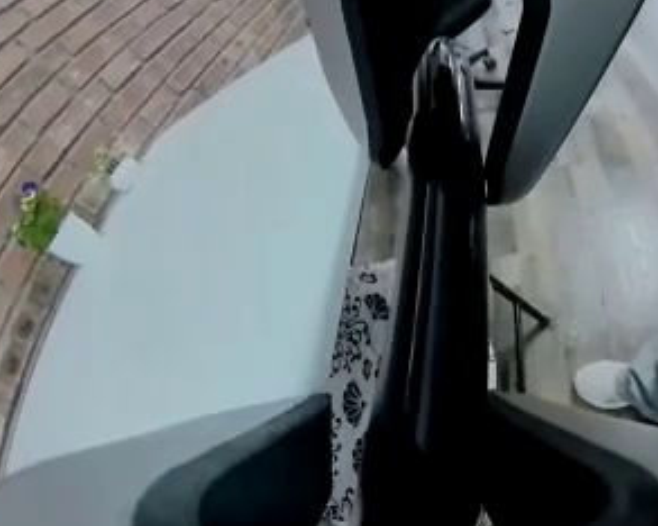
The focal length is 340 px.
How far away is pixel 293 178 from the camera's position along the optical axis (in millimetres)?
245

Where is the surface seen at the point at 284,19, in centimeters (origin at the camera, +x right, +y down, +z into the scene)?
(-20.6, -91.6, 112.1)

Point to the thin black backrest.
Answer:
(432,331)

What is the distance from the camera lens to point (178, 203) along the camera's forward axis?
14.73 inches

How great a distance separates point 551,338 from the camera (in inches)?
29.84

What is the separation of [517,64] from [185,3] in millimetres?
1075

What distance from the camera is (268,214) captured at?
0.240 metres

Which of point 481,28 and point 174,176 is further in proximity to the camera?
point 481,28

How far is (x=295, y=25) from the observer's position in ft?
3.845

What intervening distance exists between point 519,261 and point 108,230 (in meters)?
0.985

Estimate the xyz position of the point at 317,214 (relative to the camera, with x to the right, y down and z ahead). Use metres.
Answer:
(-0.007, -0.029, 0.206)

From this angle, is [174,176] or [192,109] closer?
[174,176]

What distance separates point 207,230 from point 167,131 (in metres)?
0.527

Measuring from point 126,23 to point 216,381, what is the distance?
0.887 meters

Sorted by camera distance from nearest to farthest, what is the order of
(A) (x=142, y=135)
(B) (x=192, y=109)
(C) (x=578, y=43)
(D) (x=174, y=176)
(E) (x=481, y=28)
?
(C) (x=578, y=43) → (D) (x=174, y=176) → (A) (x=142, y=135) → (B) (x=192, y=109) → (E) (x=481, y=28)

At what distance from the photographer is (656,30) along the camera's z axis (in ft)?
2.639

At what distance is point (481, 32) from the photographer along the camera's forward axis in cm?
146.1

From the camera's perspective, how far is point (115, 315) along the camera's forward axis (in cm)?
33.6
